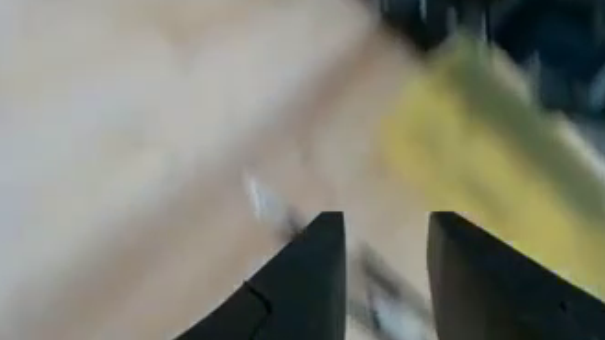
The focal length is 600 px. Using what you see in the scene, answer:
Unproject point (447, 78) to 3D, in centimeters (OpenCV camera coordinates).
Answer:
(17.1, -10.8, 68.4)

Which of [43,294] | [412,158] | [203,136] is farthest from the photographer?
[412,158]

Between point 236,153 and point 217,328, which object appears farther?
point 236,153

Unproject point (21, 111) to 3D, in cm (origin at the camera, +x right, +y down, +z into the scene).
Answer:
(-16.3, -3.5, 35.4)

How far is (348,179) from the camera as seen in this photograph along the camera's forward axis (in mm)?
491

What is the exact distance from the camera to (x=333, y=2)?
0.648m

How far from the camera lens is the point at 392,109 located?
0.585 meters

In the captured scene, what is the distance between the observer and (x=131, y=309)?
1.066 ft

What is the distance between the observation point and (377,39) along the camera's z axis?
2.162ft

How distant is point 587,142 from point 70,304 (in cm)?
60.6

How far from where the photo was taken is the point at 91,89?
39.3 cm

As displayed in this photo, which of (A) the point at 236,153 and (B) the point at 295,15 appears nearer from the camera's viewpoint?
(A) the point at 236,153

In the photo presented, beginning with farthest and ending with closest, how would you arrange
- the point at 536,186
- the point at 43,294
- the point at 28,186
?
1. the point at 536,186
2. the point at 28,186
3. the point at 43,294

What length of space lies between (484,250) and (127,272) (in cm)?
28.2

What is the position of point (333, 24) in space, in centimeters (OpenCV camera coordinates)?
(3.4, -15.3, 62.1)

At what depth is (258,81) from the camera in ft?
1.625

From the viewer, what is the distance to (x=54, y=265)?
0.316 metres

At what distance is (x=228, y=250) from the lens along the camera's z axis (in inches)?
15.05

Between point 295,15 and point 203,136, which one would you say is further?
point 295,15

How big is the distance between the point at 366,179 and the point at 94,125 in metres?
0.227

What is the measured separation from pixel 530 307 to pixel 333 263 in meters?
0.027

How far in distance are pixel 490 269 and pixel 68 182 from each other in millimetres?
310

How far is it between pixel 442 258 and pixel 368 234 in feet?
1.240
